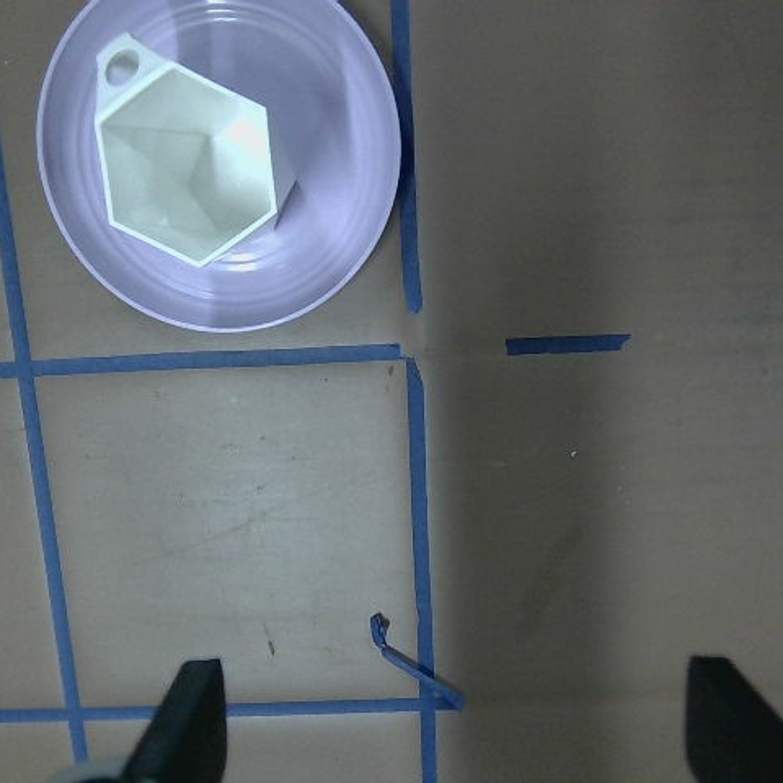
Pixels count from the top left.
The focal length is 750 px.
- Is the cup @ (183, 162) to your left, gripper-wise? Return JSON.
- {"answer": true}
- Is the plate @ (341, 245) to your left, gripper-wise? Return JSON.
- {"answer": true}
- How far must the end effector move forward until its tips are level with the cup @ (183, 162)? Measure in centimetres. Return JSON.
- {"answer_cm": 28.7}
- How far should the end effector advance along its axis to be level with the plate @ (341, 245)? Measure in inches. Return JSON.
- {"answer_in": 11.3}
